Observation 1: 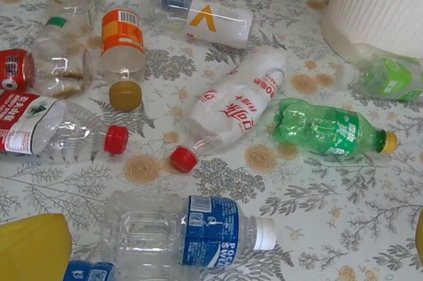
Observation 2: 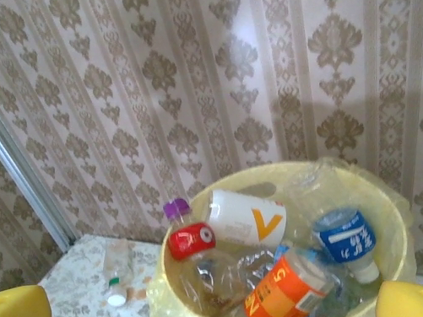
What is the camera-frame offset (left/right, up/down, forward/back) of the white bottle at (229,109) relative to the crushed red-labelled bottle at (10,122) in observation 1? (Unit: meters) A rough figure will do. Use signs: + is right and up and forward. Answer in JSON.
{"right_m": 0.23, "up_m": 0.01, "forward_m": 0.08}

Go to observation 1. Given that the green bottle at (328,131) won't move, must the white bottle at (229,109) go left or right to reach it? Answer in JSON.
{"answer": "right"}

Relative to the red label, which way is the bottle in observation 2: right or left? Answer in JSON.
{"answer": "left"}

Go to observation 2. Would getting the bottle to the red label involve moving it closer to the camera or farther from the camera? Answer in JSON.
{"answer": "closer"}

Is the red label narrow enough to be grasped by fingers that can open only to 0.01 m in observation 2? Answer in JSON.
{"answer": false}

